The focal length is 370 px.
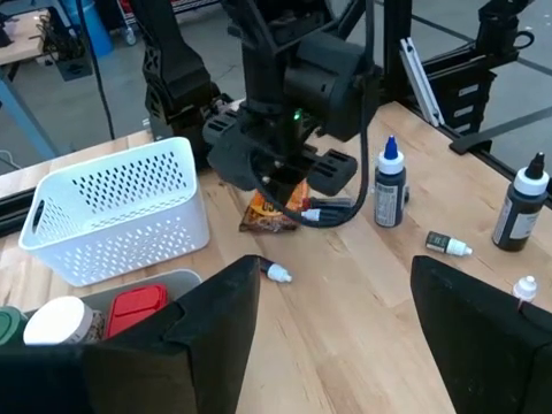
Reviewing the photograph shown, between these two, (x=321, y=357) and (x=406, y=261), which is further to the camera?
(x=406, y=261)

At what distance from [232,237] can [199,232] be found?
0.163 feet

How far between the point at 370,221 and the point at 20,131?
312.3 cm

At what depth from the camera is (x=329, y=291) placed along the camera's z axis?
0.396m

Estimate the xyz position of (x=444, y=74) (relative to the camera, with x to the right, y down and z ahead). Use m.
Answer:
(0.312, -0.246, 0.667)

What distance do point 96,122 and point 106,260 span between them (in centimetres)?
259.7

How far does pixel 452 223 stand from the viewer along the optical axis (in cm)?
43.2

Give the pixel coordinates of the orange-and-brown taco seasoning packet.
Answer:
(269, 215)

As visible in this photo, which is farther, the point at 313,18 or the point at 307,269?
the point at 307,269

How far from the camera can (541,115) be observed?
1914 millimetres

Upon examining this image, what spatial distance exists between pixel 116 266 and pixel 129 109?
2606 millimetres

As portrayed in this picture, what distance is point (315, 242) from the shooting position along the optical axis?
45.1 cm

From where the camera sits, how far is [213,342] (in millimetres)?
70

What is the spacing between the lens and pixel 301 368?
34.1cm

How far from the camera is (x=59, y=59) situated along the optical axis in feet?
5.622

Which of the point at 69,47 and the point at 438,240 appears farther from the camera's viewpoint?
the point at 69,47

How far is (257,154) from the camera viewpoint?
1.169 ft

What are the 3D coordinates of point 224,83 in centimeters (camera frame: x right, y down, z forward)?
(-38.4, -94.1, 287.6)
